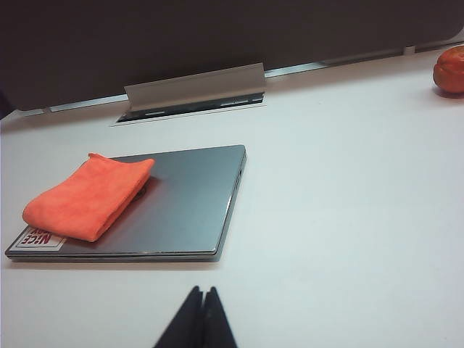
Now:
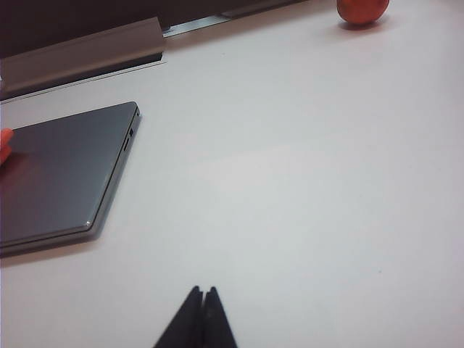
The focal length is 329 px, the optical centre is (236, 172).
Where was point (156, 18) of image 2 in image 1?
[261, 64]
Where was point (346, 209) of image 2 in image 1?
[421, 278]
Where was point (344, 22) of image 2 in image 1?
[437, 87]
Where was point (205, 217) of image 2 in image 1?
[301, 260]
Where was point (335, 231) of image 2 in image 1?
[409, 295]
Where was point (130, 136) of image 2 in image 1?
[240, 176]
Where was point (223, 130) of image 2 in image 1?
[317, 183]
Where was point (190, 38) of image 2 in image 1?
[288, 82]
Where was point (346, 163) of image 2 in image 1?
[425, 236]
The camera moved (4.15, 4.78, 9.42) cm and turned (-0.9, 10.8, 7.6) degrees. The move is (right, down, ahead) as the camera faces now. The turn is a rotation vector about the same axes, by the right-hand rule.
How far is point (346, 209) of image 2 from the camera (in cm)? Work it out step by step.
In image 1: (421, 278)
Lens distortion: small
Without the rotation = (421, 278) rotated by (0.9, -10.8, -7.6) degrees = (357, 244)
Parallax in y = 244 - 209 = 35 px
Pixels from centre = 244 - 172 = 72 px
Depth = (focal length * move down - pixels from centre * move ahead) / parallax = (329 * 4.78 - 72 * 9.42) / 35 = (1572.62 - 678.24) / 35 = 894.38 / 35 = 25.6 cm
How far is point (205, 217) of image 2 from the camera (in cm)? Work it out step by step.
In image 1: (301, 260)
Lens distortion: small
Without the rotation = (301, 260) rotated by (0.9, -10.8, -7.6) degrees = (249, 248)
Parallax in x = 249 - 205 = 44 px
Pixels from centre = 249 - 236 = 13 px
Depth = (focal length * move right - pixels from centre * move ahead) / parallax = (329 * 4.15 - 13 * 9.42) / 44 = (1365.35 - 122.46) / 44 = 1242.89 / 44 = 28.2 cm
